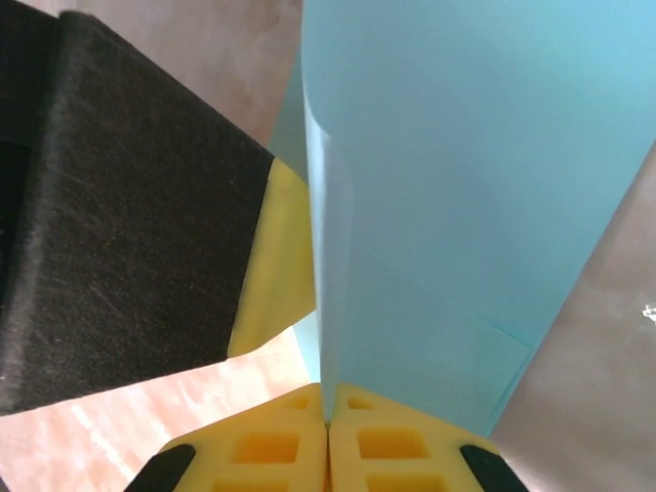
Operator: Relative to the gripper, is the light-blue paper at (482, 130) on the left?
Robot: No
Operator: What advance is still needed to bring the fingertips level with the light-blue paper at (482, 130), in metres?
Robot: Approximately 0.031 metres.
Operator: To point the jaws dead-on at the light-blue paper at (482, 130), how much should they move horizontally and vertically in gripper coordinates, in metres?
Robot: Right by 0.037 metres, up by 0.056 metres.
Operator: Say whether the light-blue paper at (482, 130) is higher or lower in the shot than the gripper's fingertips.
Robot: Higher.
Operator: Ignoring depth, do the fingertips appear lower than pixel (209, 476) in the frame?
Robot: No.
